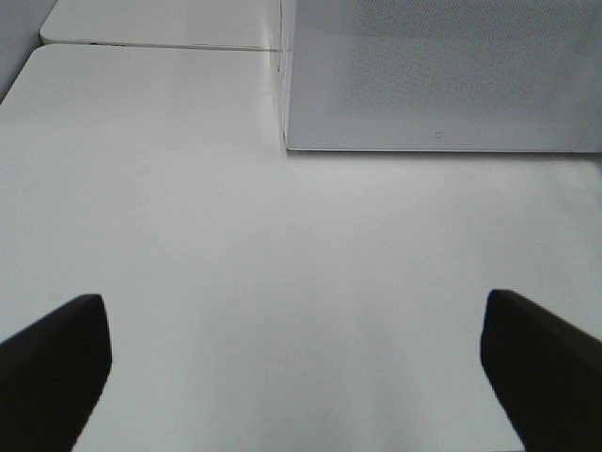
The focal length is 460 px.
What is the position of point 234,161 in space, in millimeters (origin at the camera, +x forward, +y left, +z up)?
(523, 73, 50)

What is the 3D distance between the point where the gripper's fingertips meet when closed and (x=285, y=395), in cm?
25.9

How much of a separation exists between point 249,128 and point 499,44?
0.282 metres

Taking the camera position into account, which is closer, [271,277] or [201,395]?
[201,395]

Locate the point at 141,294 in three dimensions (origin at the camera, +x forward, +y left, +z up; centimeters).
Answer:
(40.5, 13.7, -7.7)

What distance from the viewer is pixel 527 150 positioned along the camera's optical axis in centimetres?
53.9

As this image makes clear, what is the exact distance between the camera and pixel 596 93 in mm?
486

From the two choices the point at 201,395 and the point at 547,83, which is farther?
the point at 547,83

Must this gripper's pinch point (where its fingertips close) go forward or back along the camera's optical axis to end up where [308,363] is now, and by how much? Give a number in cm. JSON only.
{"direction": "forward", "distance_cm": 25.1}

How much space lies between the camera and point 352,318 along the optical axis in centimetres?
40.0

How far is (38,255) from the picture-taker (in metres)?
0.425

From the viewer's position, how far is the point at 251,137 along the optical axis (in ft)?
1.813

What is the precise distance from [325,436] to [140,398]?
0.139 metres

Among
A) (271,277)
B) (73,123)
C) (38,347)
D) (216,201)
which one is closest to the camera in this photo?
(38,347)

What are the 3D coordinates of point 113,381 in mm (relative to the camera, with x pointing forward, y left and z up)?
(354, 140, -133)

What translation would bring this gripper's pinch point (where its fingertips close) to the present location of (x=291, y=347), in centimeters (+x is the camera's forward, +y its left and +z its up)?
(25.9, 0.7, -8.4)

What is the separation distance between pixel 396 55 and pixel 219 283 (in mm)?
268

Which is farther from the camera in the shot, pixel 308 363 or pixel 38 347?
pixel 308 363

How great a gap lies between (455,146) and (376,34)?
0.571 ft

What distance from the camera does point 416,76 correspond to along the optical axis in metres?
0.458

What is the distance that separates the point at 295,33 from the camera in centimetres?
42.1

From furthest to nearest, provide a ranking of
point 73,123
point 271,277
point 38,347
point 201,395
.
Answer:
point 73,123
point 271,277
point 201,395
point 38,347

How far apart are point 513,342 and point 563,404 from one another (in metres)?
0.018

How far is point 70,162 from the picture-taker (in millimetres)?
506

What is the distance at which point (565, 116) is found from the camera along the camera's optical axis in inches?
19.92

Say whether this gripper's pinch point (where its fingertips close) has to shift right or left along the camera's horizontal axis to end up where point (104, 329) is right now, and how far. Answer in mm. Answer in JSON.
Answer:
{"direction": "left", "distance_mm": 49}

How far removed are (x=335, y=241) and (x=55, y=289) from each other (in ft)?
0.829
